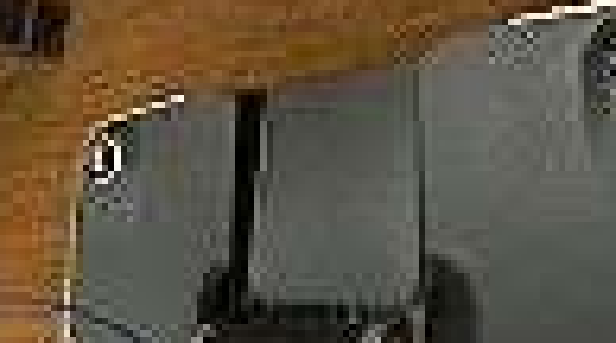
Q1. What is the distance between the camera and the spot at pixel x=454, y=104? No need to be exact. Tell me briefly.
A1. 19 in or so.

Q2. Please tell me whether the spot at pixel x=250, y=98 or the spot at pixel x=568, y=92 is farther from the camera. Tell me briefly.
A2. Probably the spot at pixel x=250, y=98.

Q3. Where along the depth axis is the spot at pixel x=479, y=212, counting from the camera? No need to be exact. Tell me briefly.
A3. 17 in or so.

